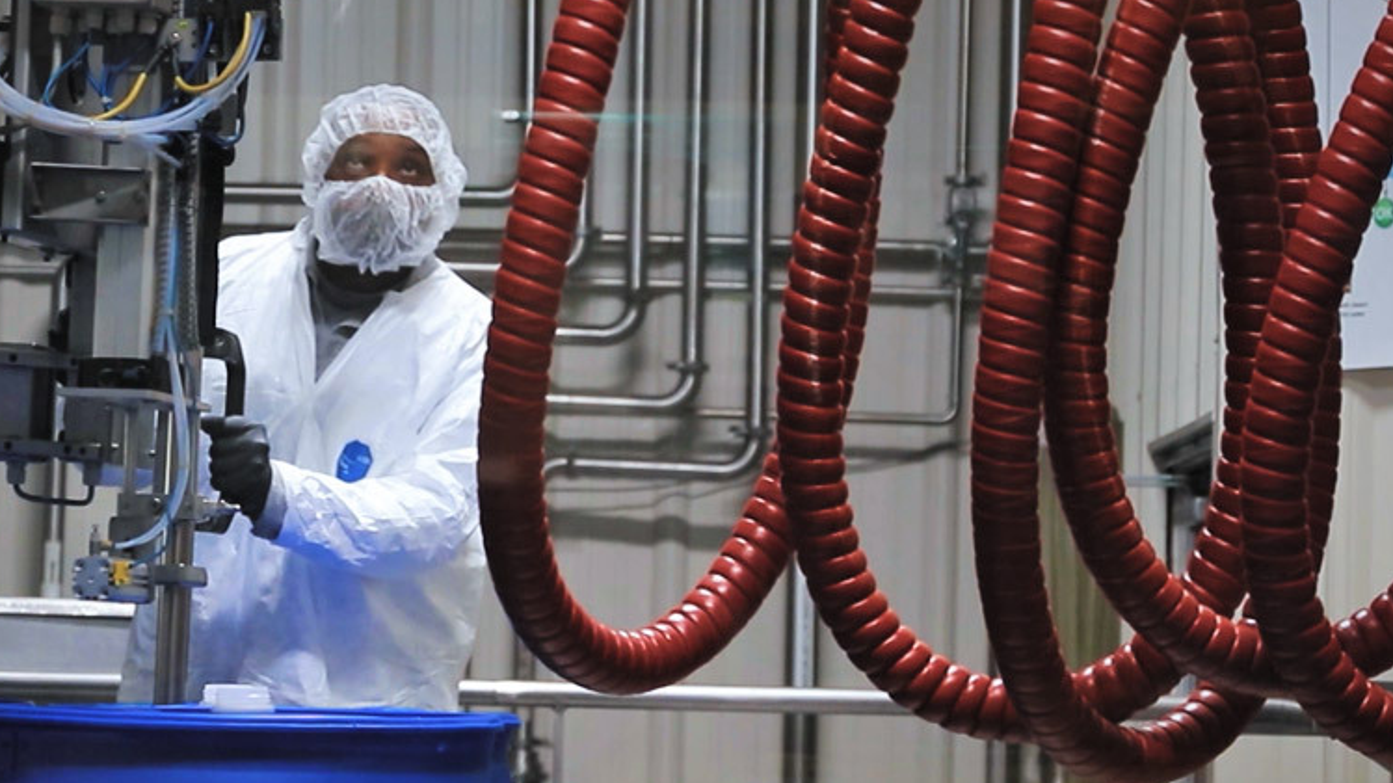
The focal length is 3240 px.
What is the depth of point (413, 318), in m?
4.167
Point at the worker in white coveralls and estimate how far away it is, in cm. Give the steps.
Pixel: (346, 434)
Edge pixels: (317, 702), (387, 84)
Apparent size = sqrt((387 - 317)**2 + (702 - 84)**2) = 622 px
Actual size ~ 79.2 cm
Distance = focal length * actual size / apparent size = 3240 * 79.2 / 622 = 412.6 cm
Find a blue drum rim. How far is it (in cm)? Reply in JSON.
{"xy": [233, 724], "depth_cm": 333.9}
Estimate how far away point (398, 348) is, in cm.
414.8
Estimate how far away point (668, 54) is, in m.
5.066
